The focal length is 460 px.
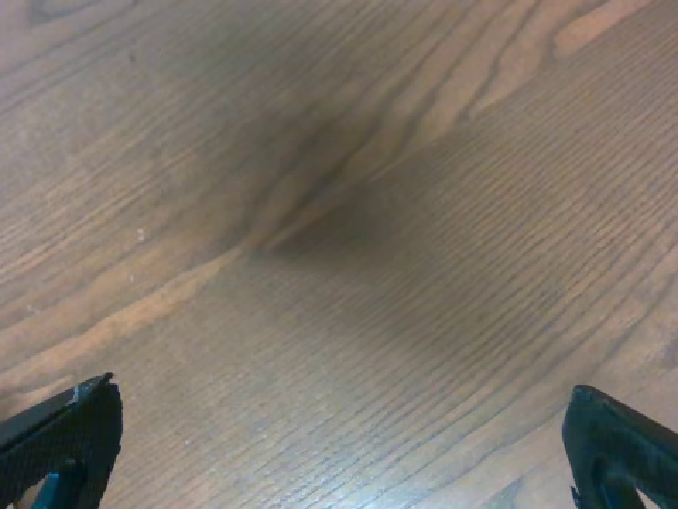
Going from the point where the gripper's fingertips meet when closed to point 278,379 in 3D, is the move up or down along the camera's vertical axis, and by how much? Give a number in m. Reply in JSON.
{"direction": "down", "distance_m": 0.037}

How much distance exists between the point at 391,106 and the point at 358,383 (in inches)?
6.89

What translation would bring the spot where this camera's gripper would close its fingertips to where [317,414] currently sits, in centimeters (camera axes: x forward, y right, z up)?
(16.2, -1.2, -5.5)

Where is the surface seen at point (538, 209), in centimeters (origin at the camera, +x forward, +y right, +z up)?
(27.2, 11.9, 2.6)

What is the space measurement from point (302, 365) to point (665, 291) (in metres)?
0.21

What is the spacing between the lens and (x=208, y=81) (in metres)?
0.32

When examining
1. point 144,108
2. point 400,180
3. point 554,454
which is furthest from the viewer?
point 144,108

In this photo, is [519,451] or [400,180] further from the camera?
[400,180]

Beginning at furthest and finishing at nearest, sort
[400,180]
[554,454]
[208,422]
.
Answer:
[400,180] → [208,422] → [554,454]

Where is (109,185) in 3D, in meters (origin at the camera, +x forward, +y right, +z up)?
(0.304, -0.153, 0.046)

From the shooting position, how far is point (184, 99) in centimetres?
31.4

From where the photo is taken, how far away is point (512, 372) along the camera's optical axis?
253 millimetres

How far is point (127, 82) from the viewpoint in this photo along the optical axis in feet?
1.06

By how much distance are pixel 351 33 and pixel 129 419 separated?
0.935 ft

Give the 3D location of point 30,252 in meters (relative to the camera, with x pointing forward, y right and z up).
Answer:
(0.298, -0.202, 0.001)

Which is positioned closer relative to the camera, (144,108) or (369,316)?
(369,316)

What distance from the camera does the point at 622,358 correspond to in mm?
249

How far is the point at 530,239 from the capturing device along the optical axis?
26.9cm

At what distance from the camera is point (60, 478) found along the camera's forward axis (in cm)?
7.8

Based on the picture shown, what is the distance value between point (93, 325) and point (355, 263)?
166 mm

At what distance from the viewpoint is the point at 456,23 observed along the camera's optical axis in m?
0.31

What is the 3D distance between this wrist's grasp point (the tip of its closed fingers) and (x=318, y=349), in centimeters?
17.2

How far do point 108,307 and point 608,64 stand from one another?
1.154 ft

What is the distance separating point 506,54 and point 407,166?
0.335ft

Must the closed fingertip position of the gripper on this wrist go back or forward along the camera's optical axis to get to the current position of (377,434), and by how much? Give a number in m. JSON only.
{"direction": "forward", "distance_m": 0.157}

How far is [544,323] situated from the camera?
25.7 cm

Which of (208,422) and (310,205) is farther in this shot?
(310,205)
